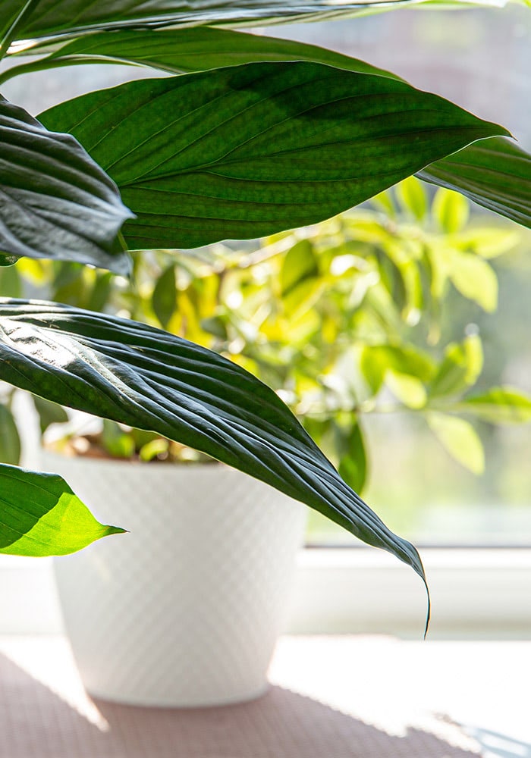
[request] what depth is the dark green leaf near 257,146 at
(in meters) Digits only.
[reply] 0.456
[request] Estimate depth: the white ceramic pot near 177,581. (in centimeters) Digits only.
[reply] 69.8
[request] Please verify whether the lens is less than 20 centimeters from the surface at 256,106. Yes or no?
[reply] no
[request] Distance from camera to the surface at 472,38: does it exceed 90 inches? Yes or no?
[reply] no
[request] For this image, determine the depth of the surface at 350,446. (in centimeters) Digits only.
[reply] 74.8
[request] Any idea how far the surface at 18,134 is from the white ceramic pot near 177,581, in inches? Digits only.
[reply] 15.1
